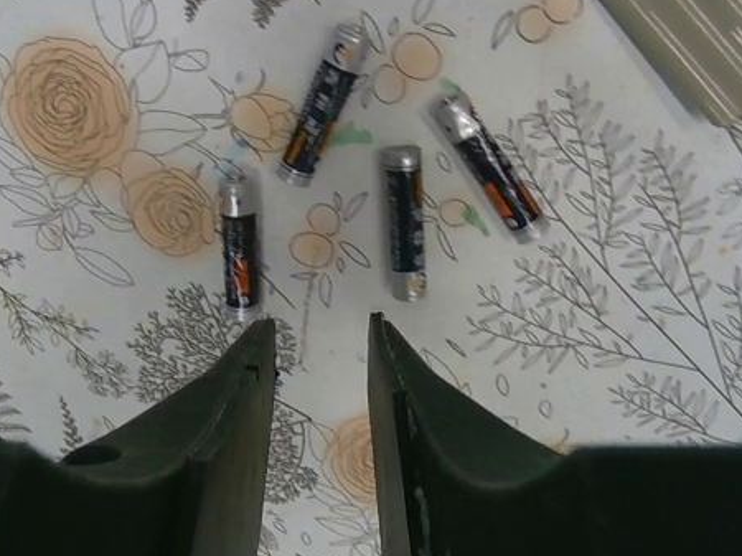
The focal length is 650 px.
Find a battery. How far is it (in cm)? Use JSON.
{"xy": [343, 61], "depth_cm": 15.8}
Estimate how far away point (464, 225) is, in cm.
18.0
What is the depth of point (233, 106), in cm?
17.6
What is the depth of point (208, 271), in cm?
19.6
